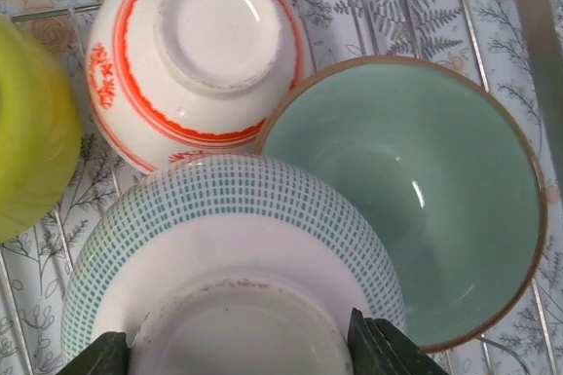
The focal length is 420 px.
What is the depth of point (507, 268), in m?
0.164
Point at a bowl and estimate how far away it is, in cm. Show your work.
Pixel: (399, 132)
Edge pixels: (331, 66), (517, 298)
Size in the image = √((517 - 331)² + (298 - 66)²) = 297 px
Actual size ≈ 11.6 cm
Distance from the camera = focal length × actual size / size in the image = 420 × 11.6 / 297 = 16.4 cm
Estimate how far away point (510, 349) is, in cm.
28.4
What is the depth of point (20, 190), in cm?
16.8
